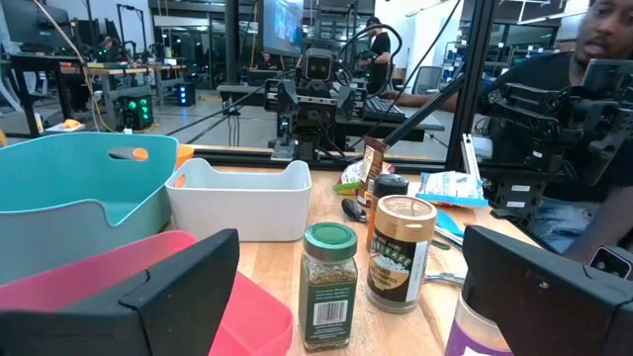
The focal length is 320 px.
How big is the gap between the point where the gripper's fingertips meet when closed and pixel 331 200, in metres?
0.487

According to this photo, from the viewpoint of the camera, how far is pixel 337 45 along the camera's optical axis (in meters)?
0.570

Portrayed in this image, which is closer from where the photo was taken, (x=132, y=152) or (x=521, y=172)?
(x=132, y=152)

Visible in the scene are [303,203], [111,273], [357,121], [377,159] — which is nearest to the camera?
[111,273]

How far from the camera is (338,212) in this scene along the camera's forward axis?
0.547 m

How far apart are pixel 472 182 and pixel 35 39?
473.9cm

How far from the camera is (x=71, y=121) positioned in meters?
3.908

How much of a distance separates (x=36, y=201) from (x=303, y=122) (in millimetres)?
477

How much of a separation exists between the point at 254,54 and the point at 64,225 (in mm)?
1007

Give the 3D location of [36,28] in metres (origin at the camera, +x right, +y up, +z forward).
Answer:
(-3.099, 1.683, 3.482)

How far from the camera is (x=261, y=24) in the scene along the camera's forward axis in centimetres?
100.7

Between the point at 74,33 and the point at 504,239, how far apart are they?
207.62 inches

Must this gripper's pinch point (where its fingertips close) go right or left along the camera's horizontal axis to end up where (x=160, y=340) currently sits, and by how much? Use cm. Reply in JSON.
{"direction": "left", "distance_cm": 4.3}

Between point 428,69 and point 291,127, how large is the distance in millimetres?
4534

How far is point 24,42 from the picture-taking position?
3463 mm

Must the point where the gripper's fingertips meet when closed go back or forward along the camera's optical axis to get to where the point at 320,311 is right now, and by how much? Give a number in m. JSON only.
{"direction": "forward", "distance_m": 0.155}

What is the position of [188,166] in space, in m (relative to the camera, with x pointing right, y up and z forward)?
(-0.195, 0.023, 0.478)

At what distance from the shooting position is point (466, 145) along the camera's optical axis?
0.730 meters

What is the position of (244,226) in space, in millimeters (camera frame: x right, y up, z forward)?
(-100, -61, 434)

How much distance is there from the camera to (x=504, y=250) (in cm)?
8.5

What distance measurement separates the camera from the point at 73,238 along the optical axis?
0.275 meters

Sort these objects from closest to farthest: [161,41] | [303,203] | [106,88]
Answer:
[303,203] → [106,88] → [161,41]

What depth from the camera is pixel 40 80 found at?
13.047ft

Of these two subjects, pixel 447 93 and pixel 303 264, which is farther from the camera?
pixel 447 93

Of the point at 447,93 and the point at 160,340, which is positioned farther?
the point at 447,93

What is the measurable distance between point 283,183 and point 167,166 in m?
0.189

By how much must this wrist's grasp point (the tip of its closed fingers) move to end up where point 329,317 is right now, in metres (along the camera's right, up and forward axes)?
(-0.001, -0.095, 0.159)
